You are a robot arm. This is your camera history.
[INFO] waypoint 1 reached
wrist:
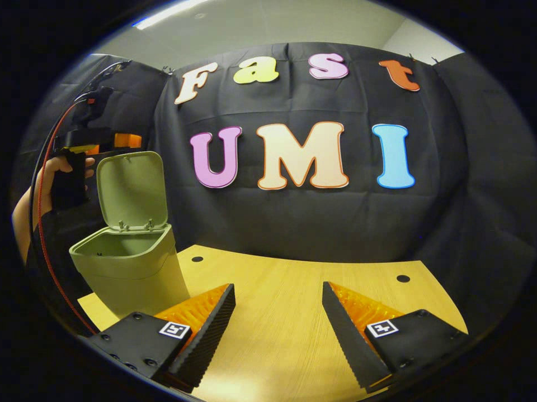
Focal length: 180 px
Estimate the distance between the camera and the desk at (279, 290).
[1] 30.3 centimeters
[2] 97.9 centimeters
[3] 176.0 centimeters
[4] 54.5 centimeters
[4] 54.5 centimeters
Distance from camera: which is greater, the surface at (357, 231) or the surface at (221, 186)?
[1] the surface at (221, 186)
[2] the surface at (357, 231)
[1] the surface at (221, 186)
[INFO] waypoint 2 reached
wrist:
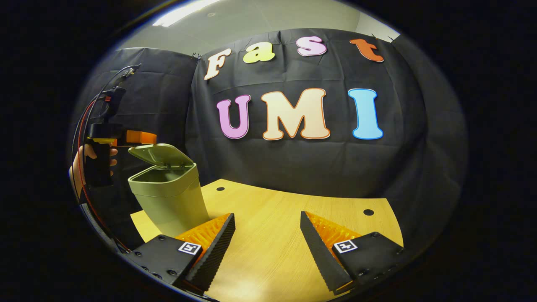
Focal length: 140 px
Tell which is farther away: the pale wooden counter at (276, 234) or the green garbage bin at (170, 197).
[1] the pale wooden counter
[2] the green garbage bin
[1] the pale wooden counter
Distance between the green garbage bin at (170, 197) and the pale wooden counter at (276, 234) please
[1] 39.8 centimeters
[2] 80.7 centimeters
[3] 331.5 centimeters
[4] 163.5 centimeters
[1] 39.8 centimeters
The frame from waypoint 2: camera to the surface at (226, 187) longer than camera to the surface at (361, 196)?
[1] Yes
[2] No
[1] Yes
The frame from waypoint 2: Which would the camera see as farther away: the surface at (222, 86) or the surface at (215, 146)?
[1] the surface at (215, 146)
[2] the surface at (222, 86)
[1] the surface at (215, 146)
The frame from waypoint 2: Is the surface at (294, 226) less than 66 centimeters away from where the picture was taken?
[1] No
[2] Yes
[2] Yes
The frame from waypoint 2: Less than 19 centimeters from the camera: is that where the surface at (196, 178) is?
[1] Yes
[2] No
[2] No
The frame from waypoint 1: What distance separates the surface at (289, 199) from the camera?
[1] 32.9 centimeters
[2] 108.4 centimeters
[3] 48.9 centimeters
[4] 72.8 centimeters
[4] 72.8 centimeters
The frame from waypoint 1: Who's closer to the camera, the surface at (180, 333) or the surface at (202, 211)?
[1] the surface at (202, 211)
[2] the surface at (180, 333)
[2] the surface at (180, 333)
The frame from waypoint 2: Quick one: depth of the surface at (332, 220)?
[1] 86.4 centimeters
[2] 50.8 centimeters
[2] 50.8 centimeters
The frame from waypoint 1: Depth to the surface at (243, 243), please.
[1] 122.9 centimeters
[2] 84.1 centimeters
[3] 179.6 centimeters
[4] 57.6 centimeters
[2] 84.1 centimeters
